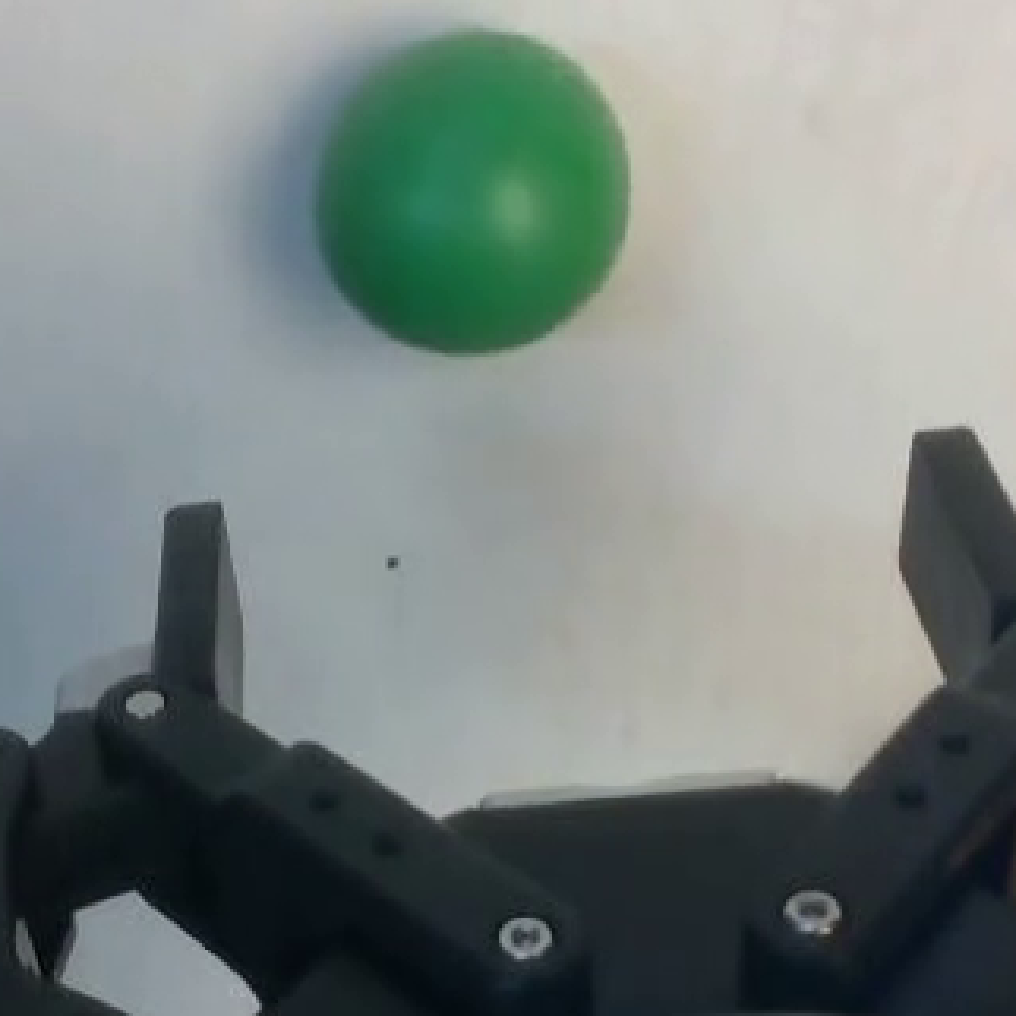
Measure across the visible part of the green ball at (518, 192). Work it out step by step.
Physical span ~ 4.3 cm
Endpoints: (317, 192), (629, 192)
Span in pixels = 629 - 317 = 312 px
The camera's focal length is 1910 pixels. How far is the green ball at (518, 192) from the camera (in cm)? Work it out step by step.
Distance = focal length * physical span / span in pixels = 1910 * 4.3 / 312 = 26.3 cm
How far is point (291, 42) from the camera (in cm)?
28.1
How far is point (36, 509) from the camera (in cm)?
32.8
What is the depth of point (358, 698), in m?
0.349
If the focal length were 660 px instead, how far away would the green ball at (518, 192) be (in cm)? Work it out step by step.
Distance = focal length * physical span / span in pixels = 660 * 4.3 / 312 = 9.1 cm
